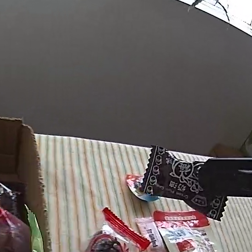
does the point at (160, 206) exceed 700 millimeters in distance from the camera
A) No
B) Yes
A
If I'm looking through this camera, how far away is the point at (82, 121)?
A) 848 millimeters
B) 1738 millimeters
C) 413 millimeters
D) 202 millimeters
A
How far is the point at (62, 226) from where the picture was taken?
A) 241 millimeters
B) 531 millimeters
A
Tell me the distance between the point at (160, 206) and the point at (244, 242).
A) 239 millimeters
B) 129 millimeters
B
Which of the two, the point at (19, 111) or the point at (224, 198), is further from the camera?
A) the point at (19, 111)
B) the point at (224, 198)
A
